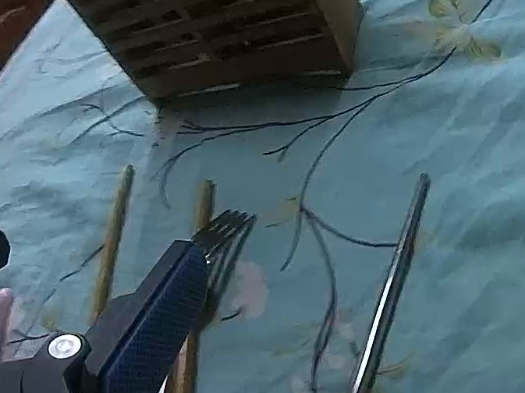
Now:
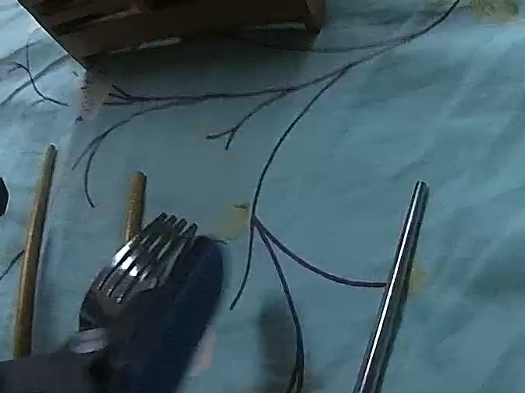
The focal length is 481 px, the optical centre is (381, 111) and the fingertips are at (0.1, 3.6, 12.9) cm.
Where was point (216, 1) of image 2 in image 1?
[271, 52]
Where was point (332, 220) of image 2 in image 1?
[361, 203]
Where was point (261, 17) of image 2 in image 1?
[306, 66]
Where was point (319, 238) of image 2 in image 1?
[351, 216]
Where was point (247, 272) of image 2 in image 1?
[295, 244]
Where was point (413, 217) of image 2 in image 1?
[418, 198]
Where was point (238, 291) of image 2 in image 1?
[287, 258]
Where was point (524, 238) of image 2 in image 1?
[501, 207]
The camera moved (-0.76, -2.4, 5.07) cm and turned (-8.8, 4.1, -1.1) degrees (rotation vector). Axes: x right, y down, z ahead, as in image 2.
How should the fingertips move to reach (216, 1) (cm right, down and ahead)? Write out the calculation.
Same point in image 1: (271, 52)
Lens distortion: too large to triangulate
Estimated depth: about 17.0 cm
Right of the camera: about -6.2 cm
Down from the camera: about -4.2 cm
From the fingertips = (right, down, depth) - fingertips = (-6.2, -4.2, 17.0) - (0.1, 3.6, 12.9) = (-6.3, -7.8, 4.1) cm
Between the fingers? no
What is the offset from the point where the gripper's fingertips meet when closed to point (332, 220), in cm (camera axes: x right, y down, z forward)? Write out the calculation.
Same point in image 1: (361, 203)
Lens distortion: small
Corrected for the turn = (361, 203) rotated by (8.8, -4.1, 1.1) degrees = (326, 128)
Shift in y = 128 - 220 = -92 px
Pixels from centre = 128 - 111 = 17 px
Depth = (focal length * move down - pixels from centre * move ahead) / shift = (481 * (-2.4) - 17 * 5.07) / (-92) = (-1154.4 - 86.19) / (-92) = -1240.59 / (-92) = 13.5 cm
Right of the camera = (x - centre x) * depth / focal length = (332 - 381) * 13.5 / 481 = -1.4 cm
Down from the camera = (y - centre y) * depth / focal length = (220 - 111) * 13.5 / 481 = 3.1 cm
From the fingertips = (right, down, depth) - fingertips = (-1.4, 3.1, 13.5) - (0.1, 3.6, 12.9) = (-1.5, -0.5, 0.6) cm
Between the fingers? maybe
